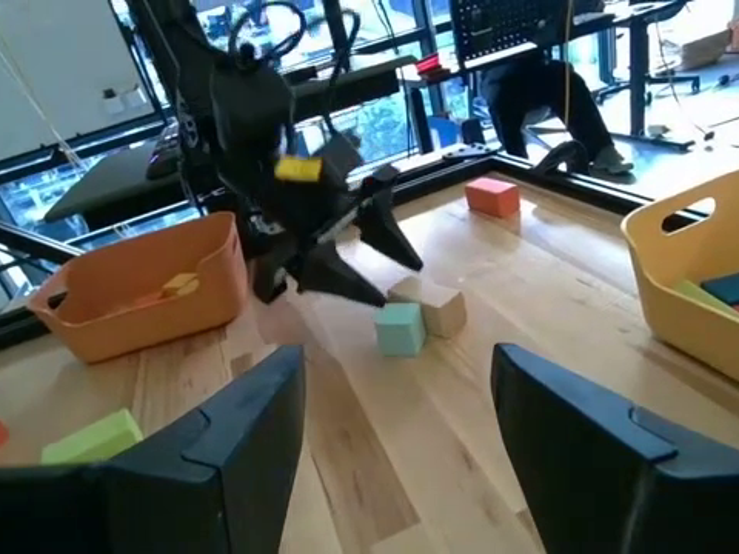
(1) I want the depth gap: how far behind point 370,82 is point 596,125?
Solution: Approx. 1.736 m.
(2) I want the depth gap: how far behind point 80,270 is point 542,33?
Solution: Approx. 1.645 m.
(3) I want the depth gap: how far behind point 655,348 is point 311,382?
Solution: Approx. 0.055 m.
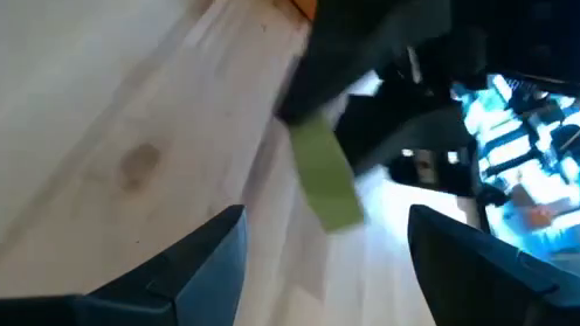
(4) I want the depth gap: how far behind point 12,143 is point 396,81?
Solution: Approx. 0.029 m.
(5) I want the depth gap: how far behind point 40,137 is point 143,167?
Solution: Approx. 0.032 m.
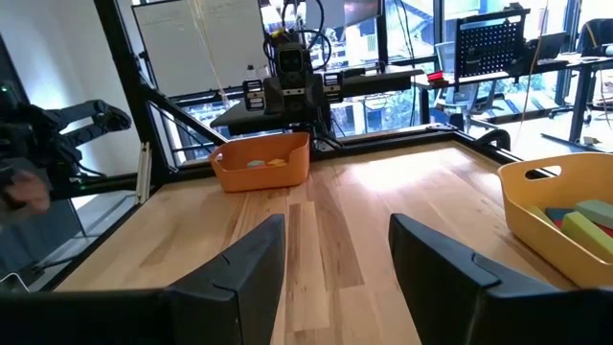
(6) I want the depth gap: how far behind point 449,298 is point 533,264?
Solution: Approx. 0.264 m.
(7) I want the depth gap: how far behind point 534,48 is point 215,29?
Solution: Approx. 0.808 m.
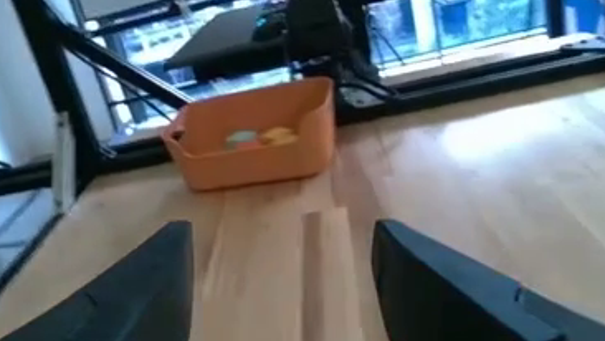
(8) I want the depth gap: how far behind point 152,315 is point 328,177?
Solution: Approx. 0.537 m.
